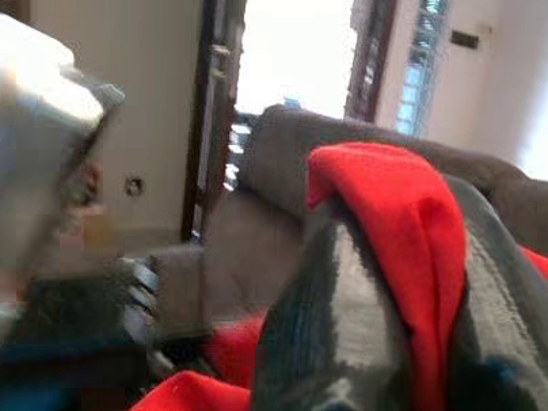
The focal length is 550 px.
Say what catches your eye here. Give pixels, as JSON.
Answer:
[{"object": "bright doorway", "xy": [295, 6]}]

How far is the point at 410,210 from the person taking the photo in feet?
0.203

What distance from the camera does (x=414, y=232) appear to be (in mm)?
61

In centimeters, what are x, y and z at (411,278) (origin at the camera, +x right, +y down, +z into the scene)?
(1.5, 0.8, 5.8)

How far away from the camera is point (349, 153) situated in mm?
73

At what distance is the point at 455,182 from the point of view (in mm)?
72

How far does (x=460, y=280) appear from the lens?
58 mm

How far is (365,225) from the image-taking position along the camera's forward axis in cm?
6.3

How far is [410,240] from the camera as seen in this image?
0.197 ft

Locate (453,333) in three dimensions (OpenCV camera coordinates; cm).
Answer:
(1.9, 1.3, 5.6)

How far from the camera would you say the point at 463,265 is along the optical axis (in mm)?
59
